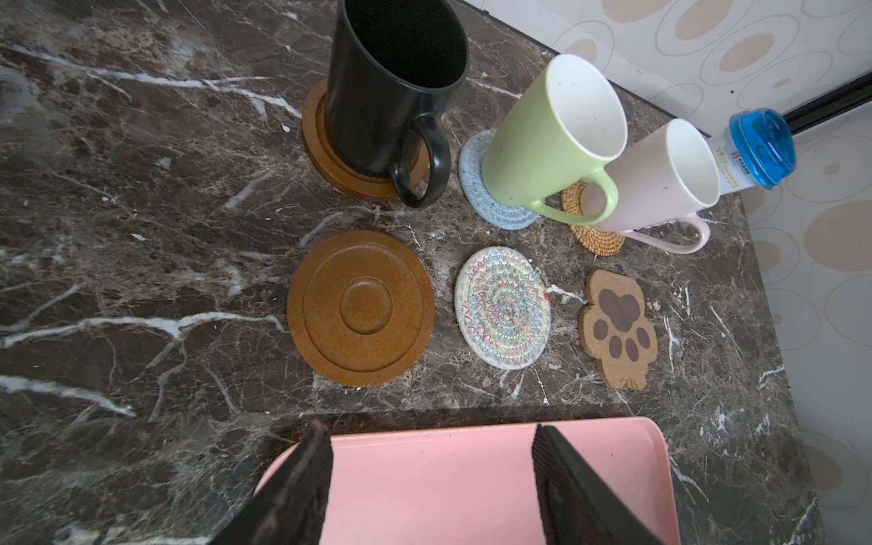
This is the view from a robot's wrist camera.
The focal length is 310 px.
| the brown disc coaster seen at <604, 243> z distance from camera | 14 inches |
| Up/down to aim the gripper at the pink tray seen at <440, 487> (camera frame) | down |
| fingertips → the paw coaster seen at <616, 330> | 12 inches |
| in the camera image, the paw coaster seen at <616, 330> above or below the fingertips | above |
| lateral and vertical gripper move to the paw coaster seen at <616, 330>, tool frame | right by 8 inches, down by 5 inches |
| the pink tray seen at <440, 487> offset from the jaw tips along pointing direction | 3 inches |
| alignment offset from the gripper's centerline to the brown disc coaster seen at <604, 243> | right by 8 inches, down by 2 inches |
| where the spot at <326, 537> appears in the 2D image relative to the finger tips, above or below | below |
